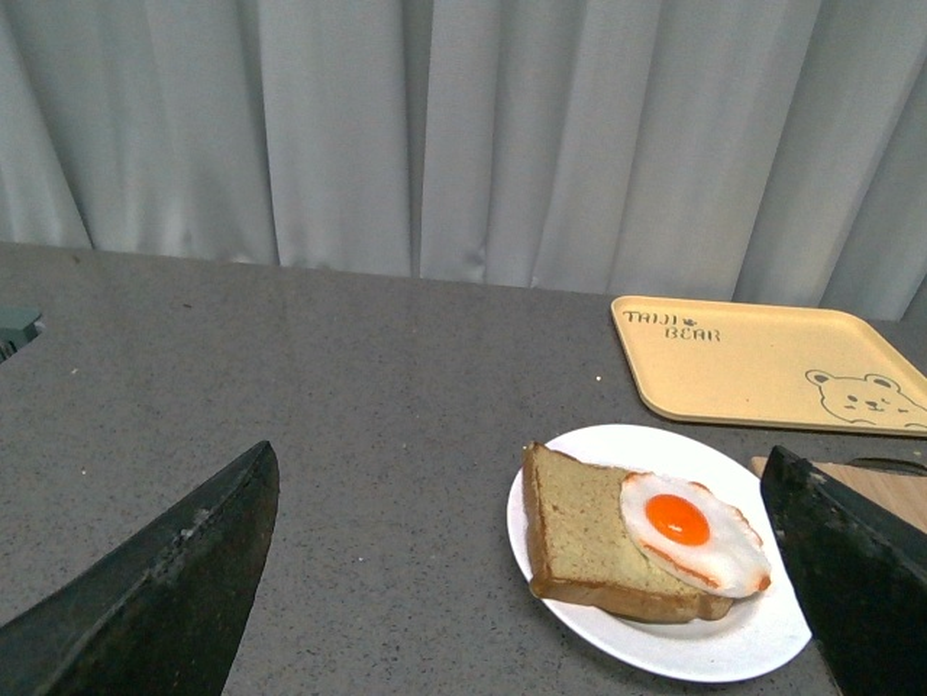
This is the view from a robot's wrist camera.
Query: To get the tool pointing straight at the plate at column 703, row 644, which way do I go and by how much?
a. 0.130 m to the right / 0.245 m down
b. 0.130 m to the left / 0.245 m up
c. 0.130 m to the left / 0.245 m down
d. 0.130 m to the right / 0.245 m up
Result: a
Query: What distance along the pointing axis separates the jaws from the plate at column 703, row 644?
a. 0.126 m
b. 0.082 m
Result: a
